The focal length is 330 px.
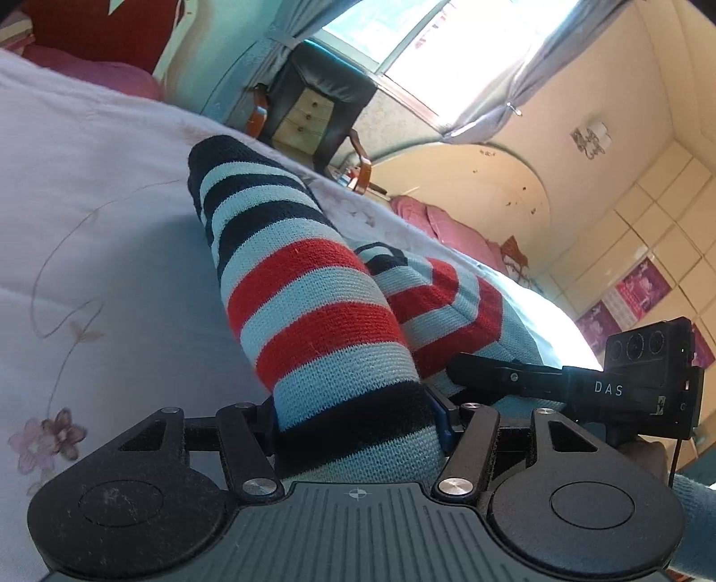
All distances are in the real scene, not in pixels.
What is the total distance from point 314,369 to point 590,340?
3200 millimetres

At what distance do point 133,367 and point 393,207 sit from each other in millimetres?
1754

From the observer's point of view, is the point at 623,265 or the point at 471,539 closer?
the point at 471,539

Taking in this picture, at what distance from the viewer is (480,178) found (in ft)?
6.092

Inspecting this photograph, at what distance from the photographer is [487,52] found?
4.200ft

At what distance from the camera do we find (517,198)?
2060mm

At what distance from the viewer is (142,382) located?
5.20 inches

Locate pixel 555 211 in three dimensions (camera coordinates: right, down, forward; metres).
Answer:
(1.579, -0.787, 2.267)

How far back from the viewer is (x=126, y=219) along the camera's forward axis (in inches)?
6.94

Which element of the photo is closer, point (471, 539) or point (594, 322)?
point (471, 539)

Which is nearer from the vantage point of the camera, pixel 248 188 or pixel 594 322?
pixel 248 188

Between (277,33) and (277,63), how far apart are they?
135 mm

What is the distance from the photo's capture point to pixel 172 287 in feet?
0.572

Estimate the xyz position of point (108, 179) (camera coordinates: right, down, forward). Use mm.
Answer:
(-183, -96, 181)

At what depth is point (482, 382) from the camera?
6.78 inches

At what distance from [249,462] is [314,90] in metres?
1.479

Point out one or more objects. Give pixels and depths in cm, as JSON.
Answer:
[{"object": "black armchair", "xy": [313, 99], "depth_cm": 121.1}, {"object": "striped knit sweater", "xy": [309, 309], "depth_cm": 11.5}, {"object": "floral bedspread", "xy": [90, 233], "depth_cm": 15.0}]

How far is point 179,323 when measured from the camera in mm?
165
